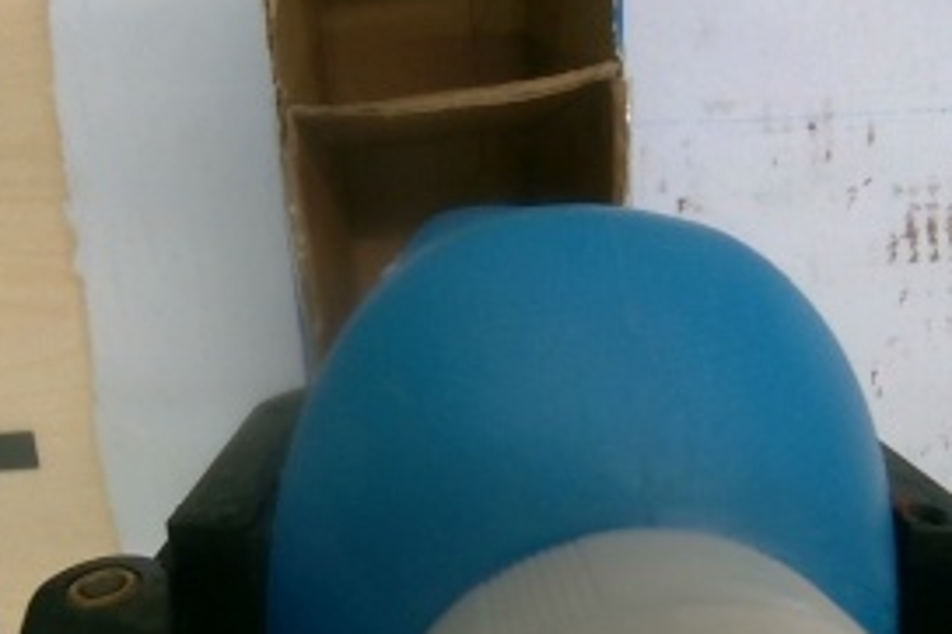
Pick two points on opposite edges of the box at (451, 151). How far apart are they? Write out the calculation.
Actual size ≈ 10.0 cm
Endpoints: (283, 166), (625, 136)
Apparent size = √((625 - 283)² + (166 - 136)²) = 343 px
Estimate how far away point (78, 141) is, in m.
0.37
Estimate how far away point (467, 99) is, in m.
0.22
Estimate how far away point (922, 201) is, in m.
0.40
